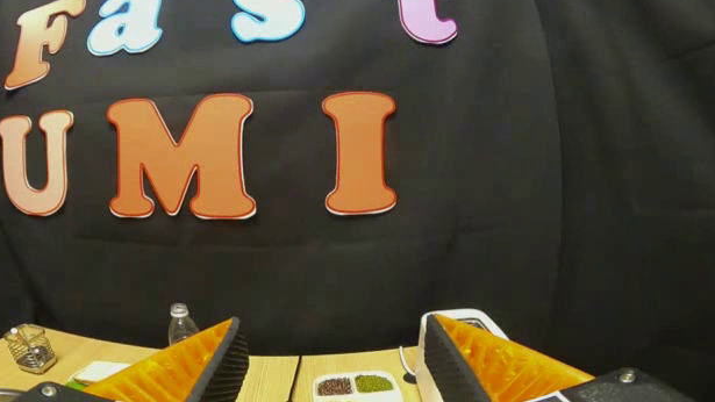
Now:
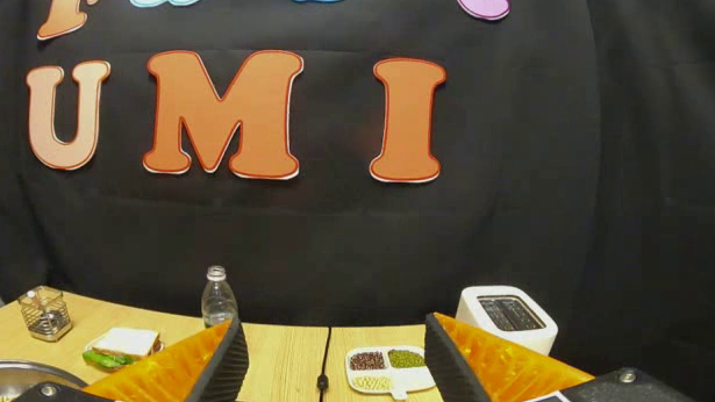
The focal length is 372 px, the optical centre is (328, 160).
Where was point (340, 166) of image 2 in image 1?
[295, 203]
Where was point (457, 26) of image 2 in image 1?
[404, 53]
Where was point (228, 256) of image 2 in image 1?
[195, 292]
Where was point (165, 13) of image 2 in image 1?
[121, 61]
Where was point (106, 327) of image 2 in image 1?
[87, 360]
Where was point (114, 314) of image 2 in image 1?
[95, 349]
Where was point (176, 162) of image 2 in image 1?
[140, 206]
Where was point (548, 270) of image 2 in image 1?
[513, 290]
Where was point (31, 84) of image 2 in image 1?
[3, 133]
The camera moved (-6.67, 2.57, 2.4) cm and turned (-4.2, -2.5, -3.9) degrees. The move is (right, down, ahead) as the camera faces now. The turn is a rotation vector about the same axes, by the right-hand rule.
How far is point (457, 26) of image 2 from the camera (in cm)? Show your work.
Same point in image 1: (404, 53)
Lens distortion: too large to triangulate
Depth by eye: about 79.6 cm
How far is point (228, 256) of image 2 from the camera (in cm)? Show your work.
Same point in image 1: (195, 292)
Lens distortion: too large to triangulate
Depth by eye: about 79.2 cm
